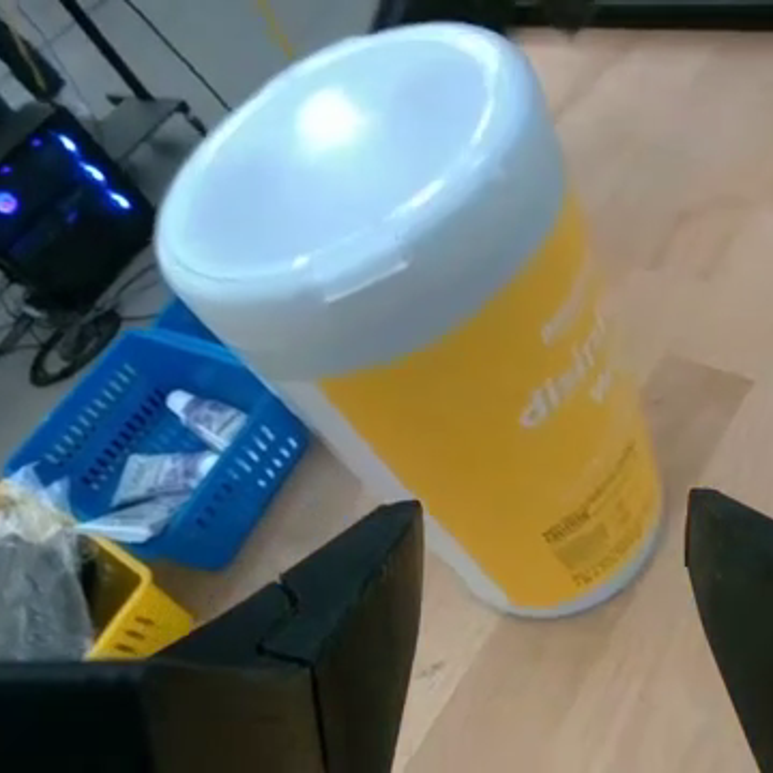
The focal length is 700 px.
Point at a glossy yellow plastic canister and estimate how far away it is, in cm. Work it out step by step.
Location: (482, 409)
Edge pixels: (331, 448), (576, 201)
Apparent size = sqrt((576 - 331)^2 + (448 - 201)^2) = 348 px
Real size ≈ 9.3 cm
Distance = focal length * real size / apparent size = 700 * 9.3 / 348 = 18.7 cm
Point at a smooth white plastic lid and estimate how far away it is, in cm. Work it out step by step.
Location: (357, 183)
Edge pixels: (211, 328), (529, 69)
Apparent size = sqrt((529 - 211)^2 + (328 - 69)^2) = 410 px
Real size ≈ 9.6 cm
Distance = focal length * real size / apparent size = 700 * 9.6 / 410 = 16.4 cm
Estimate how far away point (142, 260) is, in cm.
233.5
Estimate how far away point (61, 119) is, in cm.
210.8
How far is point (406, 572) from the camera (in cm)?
9.0
